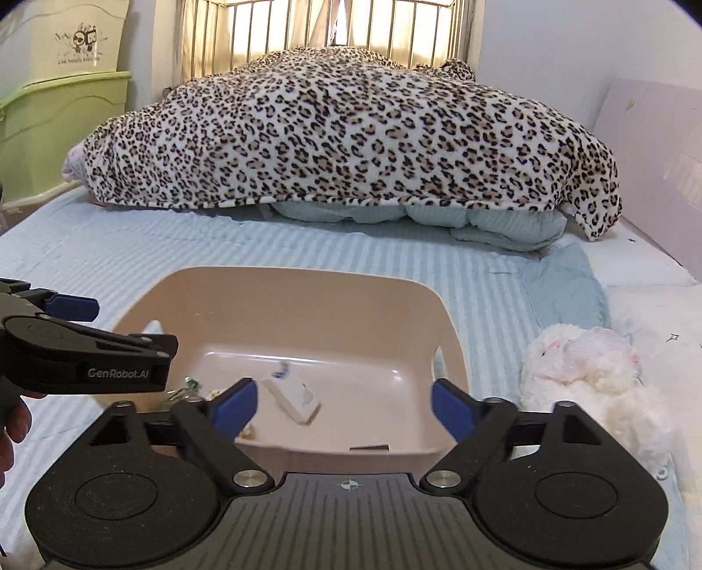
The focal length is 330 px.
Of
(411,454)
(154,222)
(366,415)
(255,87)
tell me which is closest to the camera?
(411,454)

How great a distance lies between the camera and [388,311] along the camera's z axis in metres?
0.35

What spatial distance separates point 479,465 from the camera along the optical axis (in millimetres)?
62

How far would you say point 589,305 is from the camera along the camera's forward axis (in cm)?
48.3

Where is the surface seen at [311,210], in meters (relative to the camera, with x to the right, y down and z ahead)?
(-0.083, -0.210, 0.682)

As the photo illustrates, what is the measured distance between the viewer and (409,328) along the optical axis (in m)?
0.35

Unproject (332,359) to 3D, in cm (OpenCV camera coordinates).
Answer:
(-2.1, 6.1, 38.3)

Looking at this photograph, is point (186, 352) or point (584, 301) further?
point (584, 301)

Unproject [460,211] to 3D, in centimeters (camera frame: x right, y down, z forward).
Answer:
(23.6, -20.6, 65.5)

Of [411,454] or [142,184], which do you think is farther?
[142,184]

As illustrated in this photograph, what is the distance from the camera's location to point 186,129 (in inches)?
25.11

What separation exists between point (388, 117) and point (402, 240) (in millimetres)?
255

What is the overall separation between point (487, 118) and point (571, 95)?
0.86m

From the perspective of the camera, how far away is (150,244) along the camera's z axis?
59.0cm

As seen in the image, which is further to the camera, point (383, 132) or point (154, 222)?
point (154, 222)

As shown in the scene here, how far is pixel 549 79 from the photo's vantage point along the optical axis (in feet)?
2.86

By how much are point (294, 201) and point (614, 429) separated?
2.214ft

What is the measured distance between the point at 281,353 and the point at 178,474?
33.5cm

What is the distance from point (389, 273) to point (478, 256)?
0.21 metres

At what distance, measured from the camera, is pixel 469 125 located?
0.54 m

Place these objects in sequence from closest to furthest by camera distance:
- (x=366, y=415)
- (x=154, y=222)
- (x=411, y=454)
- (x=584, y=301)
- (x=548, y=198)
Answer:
(x=411, y=454), (x=366, y=415), (x=584, y=301), (x=548, y=198), (x=154, y=222)

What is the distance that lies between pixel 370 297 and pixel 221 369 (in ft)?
0.64

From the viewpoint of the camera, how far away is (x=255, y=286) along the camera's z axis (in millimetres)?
346
